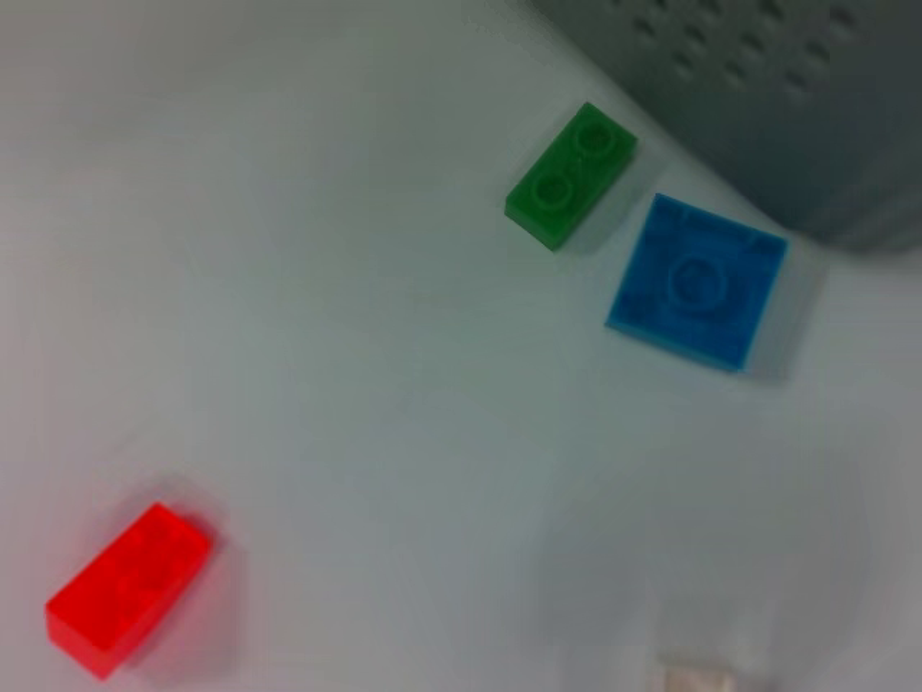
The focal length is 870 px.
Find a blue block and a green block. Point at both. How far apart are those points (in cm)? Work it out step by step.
Blue block: pixel (702, 273), depth ≈ 20.6 cm
Green block: pixel (594, 147), depth ≈ 21.1 cm
Difference in the image plane ≈ 3.9 cm
Depth difference = 21.1 − 20.6 = 0.5 cm
Straight-line distance = √(difference in the image plane² + depth difference²) = √(3.9² + 0.5²) = 3.9 cm
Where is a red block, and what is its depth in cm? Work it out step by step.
Position in the image: (101, 616)
Edge pixels: (96, 557), (162, 617)
Span in pixels = √((162 − 96)² + (617 − 557)²) = 89 px
Real span ≈ 2.0 cm
Distance = focal length × real span / span in pixels = 870 × 2.0 / 89 = 19.6 cm
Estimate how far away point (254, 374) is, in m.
0.207
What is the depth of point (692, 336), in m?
0.203
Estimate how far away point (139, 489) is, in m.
0.202
